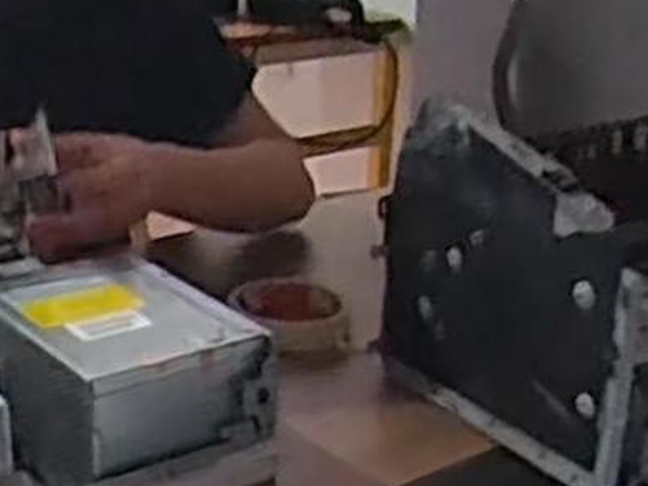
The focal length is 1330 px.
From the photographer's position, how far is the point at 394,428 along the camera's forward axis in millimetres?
855

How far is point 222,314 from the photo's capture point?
758 millimetres

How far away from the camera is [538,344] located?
0.793m

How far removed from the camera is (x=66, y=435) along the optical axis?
0.701m

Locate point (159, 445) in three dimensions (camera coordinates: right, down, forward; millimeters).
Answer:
(-89, 109, 707)

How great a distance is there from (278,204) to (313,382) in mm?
301

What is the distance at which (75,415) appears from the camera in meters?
0.688

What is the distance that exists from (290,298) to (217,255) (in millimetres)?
203

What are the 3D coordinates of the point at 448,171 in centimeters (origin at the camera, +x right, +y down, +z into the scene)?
(7.7, -4.4, 83.3)

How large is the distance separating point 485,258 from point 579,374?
0.320 ft

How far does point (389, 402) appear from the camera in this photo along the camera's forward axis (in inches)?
34.88

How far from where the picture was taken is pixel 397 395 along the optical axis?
2.916 feet

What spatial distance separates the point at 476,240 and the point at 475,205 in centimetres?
2.2

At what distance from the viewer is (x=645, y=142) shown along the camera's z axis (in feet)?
3.468

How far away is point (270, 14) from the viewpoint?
8.552 ft

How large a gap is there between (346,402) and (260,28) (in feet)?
5.403

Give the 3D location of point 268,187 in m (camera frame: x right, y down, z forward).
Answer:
(-0.051, -0.049, 1.198)

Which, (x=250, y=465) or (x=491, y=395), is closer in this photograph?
(x=250, y=465)

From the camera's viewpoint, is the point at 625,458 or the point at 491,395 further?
the point at 491,395

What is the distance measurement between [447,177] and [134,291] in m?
0.208
